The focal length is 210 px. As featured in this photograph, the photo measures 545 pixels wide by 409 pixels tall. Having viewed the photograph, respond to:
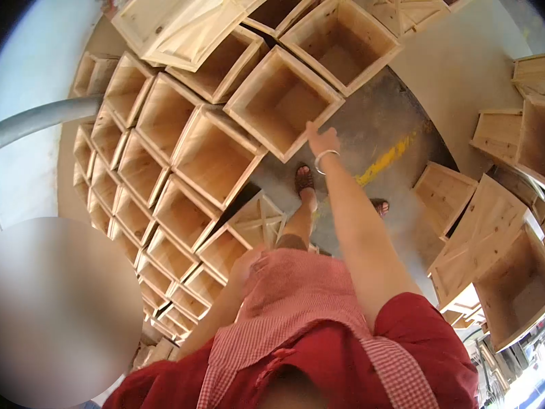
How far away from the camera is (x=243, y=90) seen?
0.552m

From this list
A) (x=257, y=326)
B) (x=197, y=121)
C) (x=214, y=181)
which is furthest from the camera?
(x=214, y=181)

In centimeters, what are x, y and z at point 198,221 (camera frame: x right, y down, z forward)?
(-34.1, 7.6, 92.0)

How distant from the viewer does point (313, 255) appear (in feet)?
2.003

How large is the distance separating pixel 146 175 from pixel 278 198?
2.227ft

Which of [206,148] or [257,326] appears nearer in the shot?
[257,326]

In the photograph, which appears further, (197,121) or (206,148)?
(206,148)

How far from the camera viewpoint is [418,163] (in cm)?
87.7

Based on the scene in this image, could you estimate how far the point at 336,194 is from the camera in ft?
1.235

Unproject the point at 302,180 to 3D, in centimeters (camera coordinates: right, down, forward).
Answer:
(15.1, -12.2, 104.8)

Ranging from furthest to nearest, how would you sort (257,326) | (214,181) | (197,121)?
1. (214,181)
2. (197,121)
3. (257,326)

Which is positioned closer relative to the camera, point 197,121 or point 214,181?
point 197,121

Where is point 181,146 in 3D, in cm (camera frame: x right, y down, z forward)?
(-30.9, -19.7, 64.3)

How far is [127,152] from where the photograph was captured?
0.723 meters

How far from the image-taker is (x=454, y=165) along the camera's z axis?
69.2cm

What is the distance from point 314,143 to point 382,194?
2.196 feet

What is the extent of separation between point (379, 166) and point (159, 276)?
4.452ft

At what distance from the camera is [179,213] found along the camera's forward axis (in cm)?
90.4

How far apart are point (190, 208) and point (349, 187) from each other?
76.4cm

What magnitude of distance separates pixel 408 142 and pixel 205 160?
0.960m

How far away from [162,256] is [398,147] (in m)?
1.352

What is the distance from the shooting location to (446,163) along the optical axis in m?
0.745

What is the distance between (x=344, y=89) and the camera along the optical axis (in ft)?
1.581
